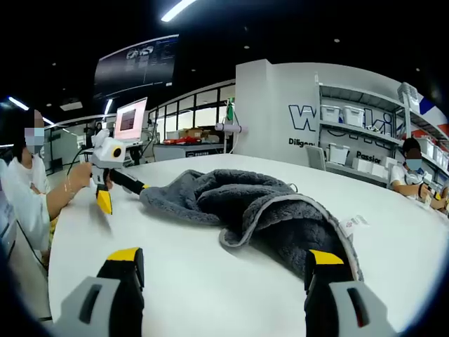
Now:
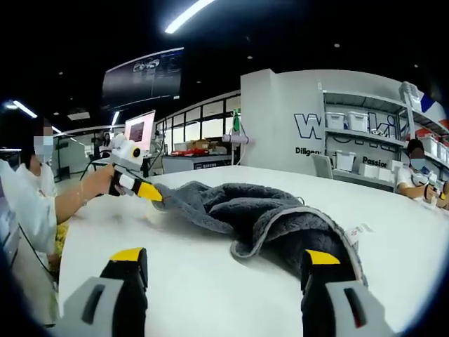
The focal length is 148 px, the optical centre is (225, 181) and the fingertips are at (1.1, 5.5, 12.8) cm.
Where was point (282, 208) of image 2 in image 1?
[273, 195]
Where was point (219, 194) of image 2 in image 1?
[209, 180]
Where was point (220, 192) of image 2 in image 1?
[211, 178]
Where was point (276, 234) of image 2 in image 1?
[267, 222]
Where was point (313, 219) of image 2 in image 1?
[306, 208]
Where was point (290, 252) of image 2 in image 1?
[282, 242]
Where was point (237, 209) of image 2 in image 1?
[226, 195]
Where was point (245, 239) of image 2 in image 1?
[234, 228]
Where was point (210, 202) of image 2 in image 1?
[200, 189]
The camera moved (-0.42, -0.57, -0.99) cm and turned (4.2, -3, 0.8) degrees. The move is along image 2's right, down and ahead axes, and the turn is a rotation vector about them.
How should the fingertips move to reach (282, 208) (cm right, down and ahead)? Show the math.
In image 1: (273, 195)
Lens distortion: small
Without the rotation = (273, 195) rotated by (-4.2, 3, -0.8) degrees = (283, 206)
Shift in y = 206 - 208 = -2 px, too small to triangulate
Depth ≈ 18.6 cm
Right of the camera ≈ 7.7 cm
Down from the camera ≈ 3.7 cm
From the fingertips = (right, down, depth) - fingertips = (7.7, 3.7, 18.6) - (1.1, 5.5, 12.8) = (6.6, -1.8, 5.8) cm
Between the fingers? no
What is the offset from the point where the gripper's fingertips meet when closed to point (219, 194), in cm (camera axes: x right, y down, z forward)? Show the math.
In image 1: (209, 180)
Lens distortion: small
Without the rotation = (209, 180) rotated by (-4.2, 3, -0.8) degrees = (217, 191)
Shift in y = 191 - 194 = -3 px, too small to triangulate
Depth ≈ 32.8 cm
Right of the camera = (x - centre x) × depth / focal length = (219 - 225) × 32.8 / 148 = -1.3 cm
Down from the camera = (y - centre y) × depth / focal length = (194 - 181) × 32.8 / 148 = 2.9 cm
From the fingertips = (right, down, depth) - fingertips = (-1.3, 2.9, 32.8) - (1.1, 5.5, 12.8) = (-2.4, -2.6, 20.0) cm
Between the fingers? no
